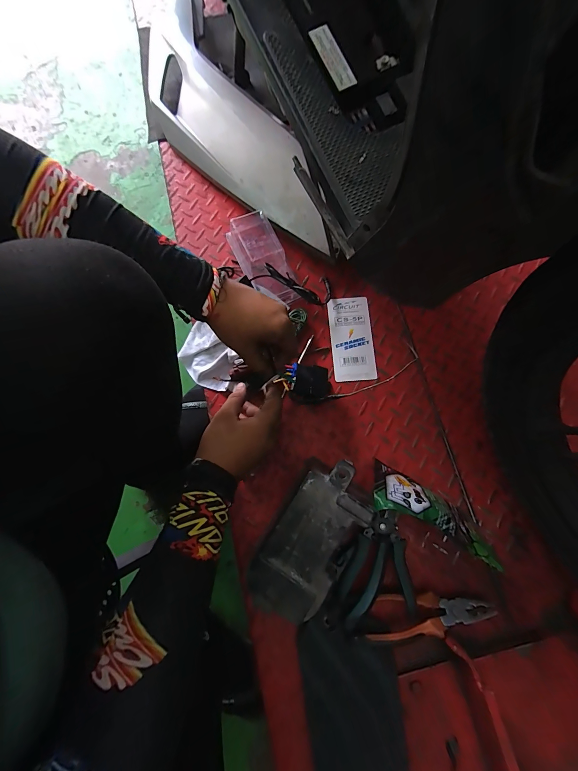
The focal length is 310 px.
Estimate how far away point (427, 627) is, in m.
0.40
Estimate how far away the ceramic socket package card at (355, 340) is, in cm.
52.5
